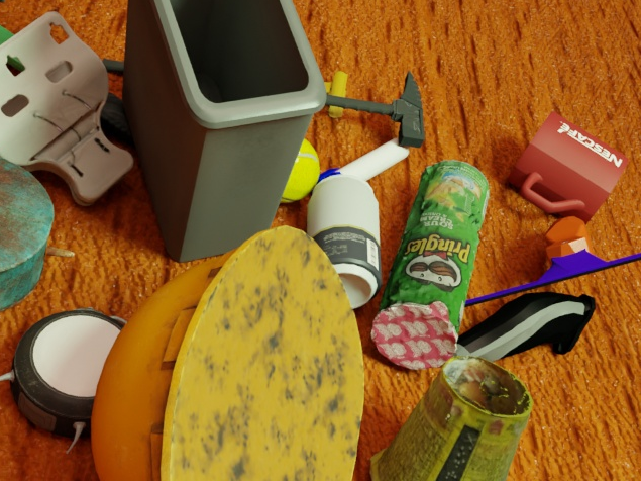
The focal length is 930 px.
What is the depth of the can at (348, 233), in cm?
81.5
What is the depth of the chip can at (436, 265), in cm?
82.8
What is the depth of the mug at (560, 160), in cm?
98.0
